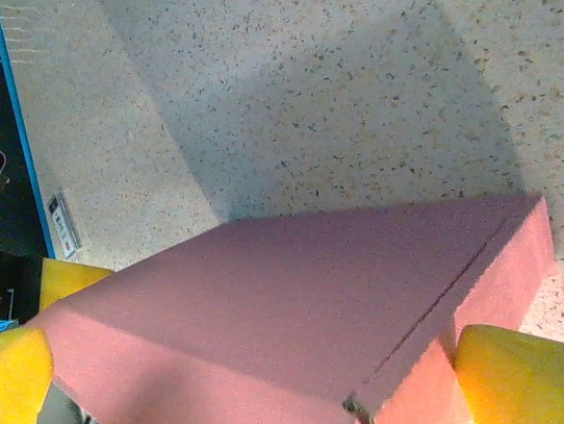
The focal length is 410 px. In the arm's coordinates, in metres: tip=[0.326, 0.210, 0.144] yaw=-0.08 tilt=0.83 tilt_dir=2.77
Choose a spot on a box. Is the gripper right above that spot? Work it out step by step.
Box: pixel (297, 296)
Where the gripper would land: (296, 321)
Offset right in the picture ≈ -0.014 m
Offset up in the picture ≈ -0.004 m
Picture right, in the arm's axes = (cos(yaw), sin(yaw)) = (cos(-0.08), sin(-0.08)) = (0.997, -0.080)
Picture up, in the arm's axes = (-sin(yaw), cos(yaw)) = (0.080, 0.997)
Move = offset right * picture right + offset up * picture up = -0.014 * (0.997, -0.080) + (-0.004) * (0.080, 0.997) = (-0.014, -0.003) m
Goal = tip + move = (0.326, 0.210) + (-0.014, -0.003) = (0.312, 0.207) m
Length of the move = sqrt((-0.014)^2 + (-0.003)^2) = 0.014 m
Lined up (within 0.02 m)? 0.014 < 0.02, so yes
